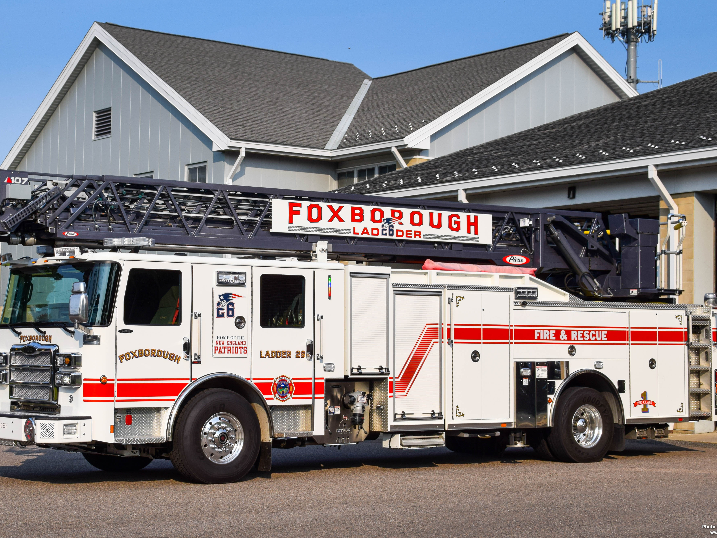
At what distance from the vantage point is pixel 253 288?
11611 mm

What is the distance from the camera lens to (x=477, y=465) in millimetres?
13750

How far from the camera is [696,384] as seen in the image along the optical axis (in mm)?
15183

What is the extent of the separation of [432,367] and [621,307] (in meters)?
3.37

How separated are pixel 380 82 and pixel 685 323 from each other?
21.2 m

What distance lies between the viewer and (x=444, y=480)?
1187cm

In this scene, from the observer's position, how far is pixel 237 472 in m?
11.1

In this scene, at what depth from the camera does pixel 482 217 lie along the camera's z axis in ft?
48.2

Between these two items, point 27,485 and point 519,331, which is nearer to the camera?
point 27,485

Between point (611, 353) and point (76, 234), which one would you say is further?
point (611, 353)

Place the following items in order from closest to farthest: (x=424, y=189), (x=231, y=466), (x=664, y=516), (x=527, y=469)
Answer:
(x=664, y=516)
(x=231, y=466)
(x=527, y=469)
(x=424, y=189)

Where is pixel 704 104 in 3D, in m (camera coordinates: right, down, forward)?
(7.37, -3.50, 21.81)

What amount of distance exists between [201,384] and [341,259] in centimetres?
354

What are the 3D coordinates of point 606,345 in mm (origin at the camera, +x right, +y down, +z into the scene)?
(3473, 1068, 14281)

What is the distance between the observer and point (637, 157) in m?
19.1

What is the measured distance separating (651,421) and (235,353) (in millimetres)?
6612

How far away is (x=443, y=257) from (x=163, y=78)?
17419 millimetres

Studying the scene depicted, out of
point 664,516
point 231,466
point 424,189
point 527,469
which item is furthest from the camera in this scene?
point 424,189

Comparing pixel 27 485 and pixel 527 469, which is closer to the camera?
pixel 27 485

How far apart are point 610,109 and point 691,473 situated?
47.3 ft

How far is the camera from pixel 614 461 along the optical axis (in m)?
14.6

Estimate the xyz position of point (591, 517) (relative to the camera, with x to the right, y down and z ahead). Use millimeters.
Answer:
(2132, 2271, 9305)

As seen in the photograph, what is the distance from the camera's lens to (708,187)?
18.5m
